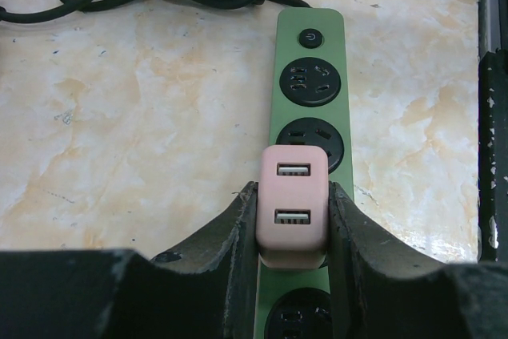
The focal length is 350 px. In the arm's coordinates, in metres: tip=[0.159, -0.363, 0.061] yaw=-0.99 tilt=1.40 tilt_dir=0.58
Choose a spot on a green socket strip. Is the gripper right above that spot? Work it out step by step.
Green socket strip: pixel (317, 44)
Going straight down, the gripper lands at: (293, 191)
Offset right in the picture ≈ 0.015 m
Offset up in the picture ≈ 0.110 m
Picture right, in the arm's axes = (cos(yaw), sin(yaw)) = (cos(-0.99), sin(-0.99)) = (0.549, -0.836)
Picture up, in the arm's axes = (-sin(yaw), cos(yaw)) = (0.836, 0.549)
Move = offset right × picture right + offset up × picture up = 0.015 × (0.549, -0.836) + 0.110 × (0.836, 0.549) = (0.100, 0.048) m
Goal = tip + move = (0.159, -0.363) + (0.100, 0.048) = (0.259, -0.315) m
Distance to move = √(0.100² + 0.048²) = 0.111 m
Lined up (within 0.02 m)? 0.111 ≥ 0.02, so no
